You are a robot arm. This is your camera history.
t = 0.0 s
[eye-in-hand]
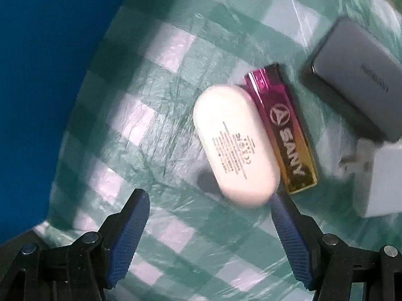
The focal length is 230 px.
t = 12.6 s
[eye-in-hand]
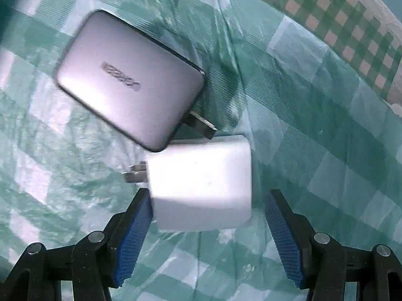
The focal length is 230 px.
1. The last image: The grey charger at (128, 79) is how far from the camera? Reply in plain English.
The distance between the camera and the grey charger at (128, 79) comes out to 8.7 centimeters.
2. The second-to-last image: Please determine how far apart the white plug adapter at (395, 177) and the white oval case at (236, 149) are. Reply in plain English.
From the white plug adapter at (395, 177) to the white oval case at (236, 149) it is 10.1 centimeters.
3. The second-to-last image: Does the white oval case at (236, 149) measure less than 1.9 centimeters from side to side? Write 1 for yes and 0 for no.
0
